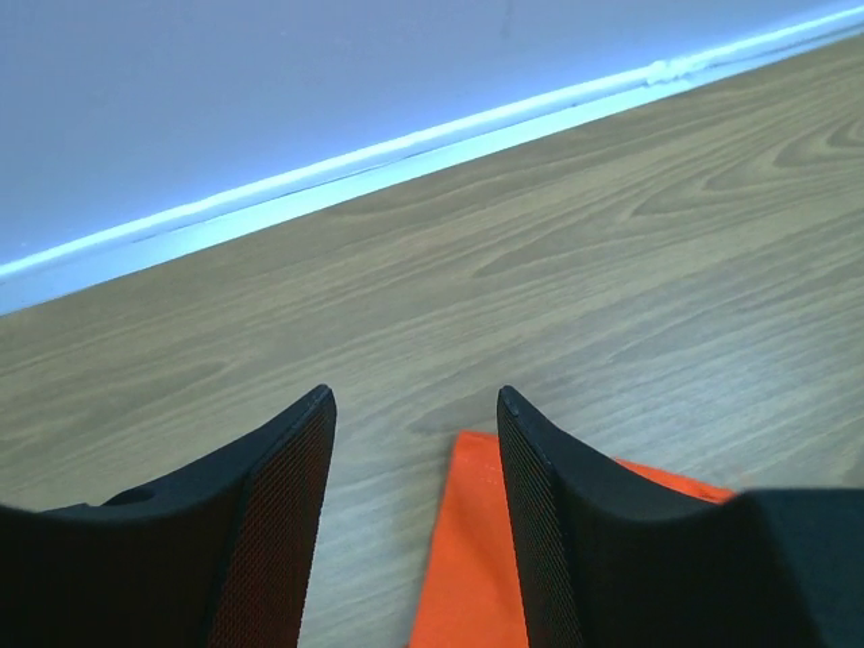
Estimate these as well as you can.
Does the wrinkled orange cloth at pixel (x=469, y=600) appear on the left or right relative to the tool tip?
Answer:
right
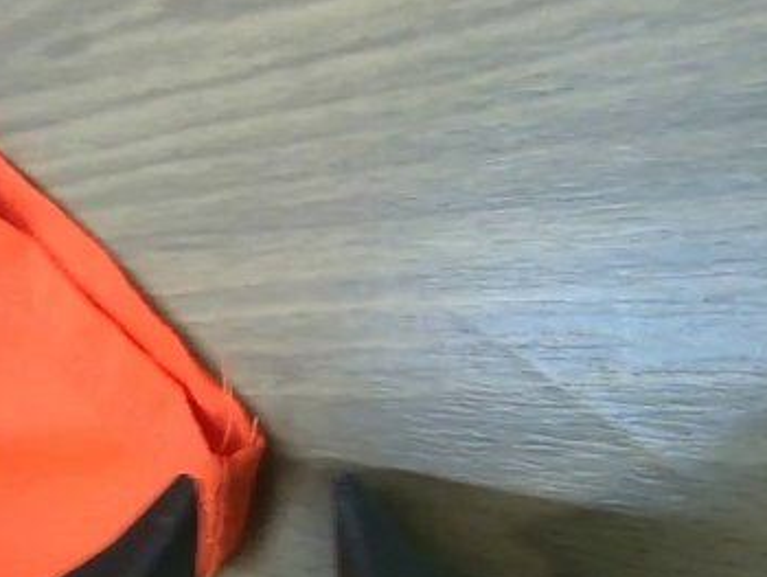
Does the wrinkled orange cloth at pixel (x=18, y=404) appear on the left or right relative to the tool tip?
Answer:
left
